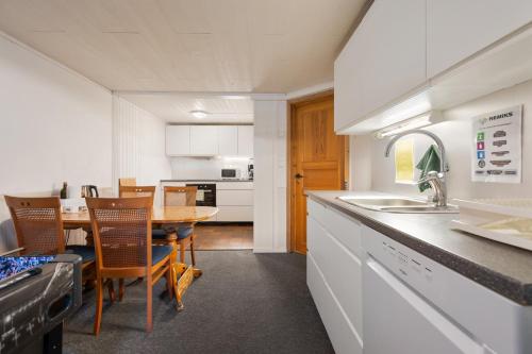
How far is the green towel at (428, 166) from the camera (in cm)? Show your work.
Edges: (435, 145), (420, 192)
Actual size ≈ 29.1 cm
Apparent size = √((435 - 420)² + (192 - 145)²) = 49 px
Focal length ≈ 240 px
Distance from the camera = focal length × actual size / apparent size = 240 × 29.1 / 49 = 142.5 cm
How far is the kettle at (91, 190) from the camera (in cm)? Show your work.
Edges: (80, 191), (98, 191)
Actual size ≈ 18.9 cm
Apparent size = 98 - 80 = 18 px
Distance from the camera = focal length × actual size / apparent size = 240 × 18.9 / 18 = 252.0 cm
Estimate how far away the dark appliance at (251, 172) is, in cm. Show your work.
Edges: (250, 163), (250, 180)
Actual size ≈ 38.4 cm
Apparent size = 180 - 163 = 17 px
Distance from the camera = focal length × actual size / apparent size = 240 × 38.4 / 17 = 542.1 cm
